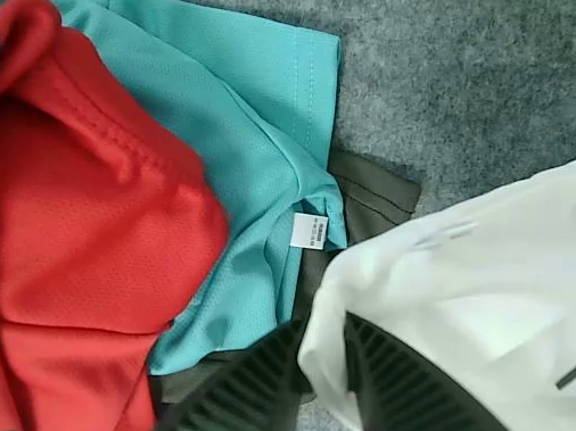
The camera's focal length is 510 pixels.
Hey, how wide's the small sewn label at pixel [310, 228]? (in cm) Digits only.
1.4
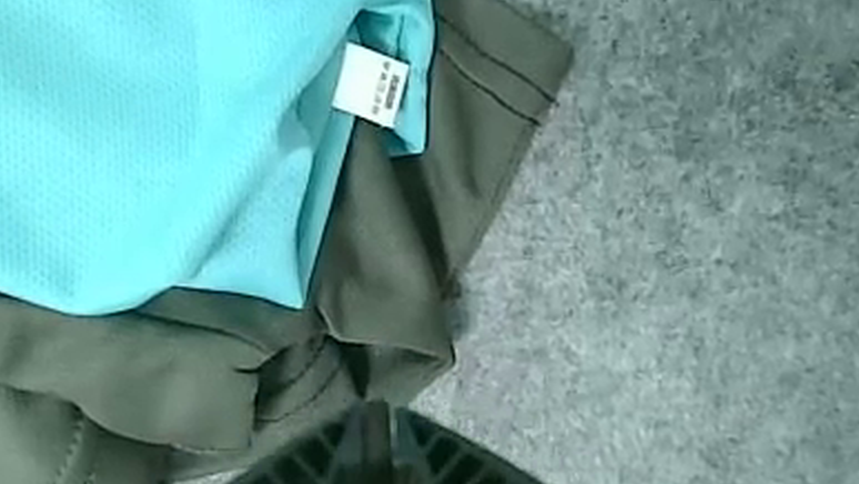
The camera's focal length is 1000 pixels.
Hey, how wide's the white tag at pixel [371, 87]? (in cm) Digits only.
1.3
